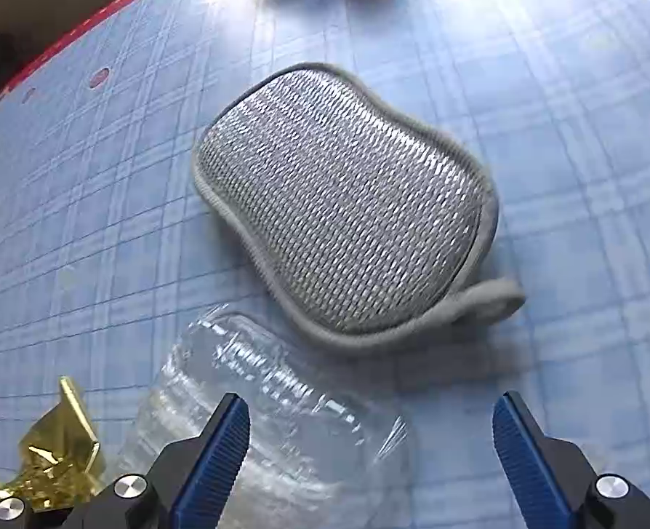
Input: Depth reading at the surface at (223, 294) in m? Number only.
Output: 0.207
Input: What is the true 3D distance from the surface at (487, 166) to the surface at (46, 451) in m? Number only.
Output: 0.234
Input: In this image, which is closer: the surface at (46, 451) or the surface at (641, 393)?
Output: surface at (641, 393)
Input: Which one is less deep in the scene, the surface at (445, 157) or the surface at (193, 122)?
Output: surface at (445, 157)
Input: Let me know whether the surface at (534, 260) is farther from the camera than 0.39 metres.
Output: No
Input: depth from camera for the surface at (487, 166)
[m] Number only.
Output: 0.181
